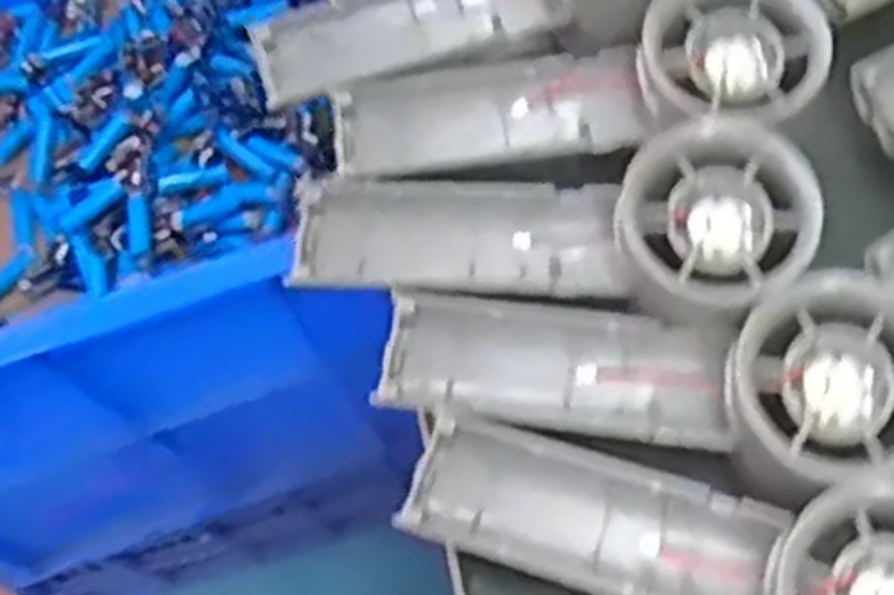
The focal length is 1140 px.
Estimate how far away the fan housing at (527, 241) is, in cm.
35.0
